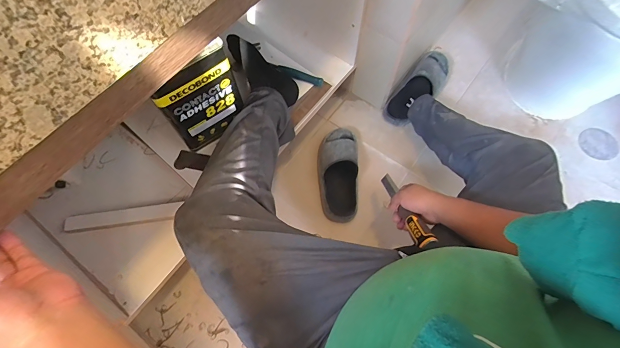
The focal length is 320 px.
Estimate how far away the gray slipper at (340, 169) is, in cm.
90.6
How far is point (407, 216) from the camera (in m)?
0.652
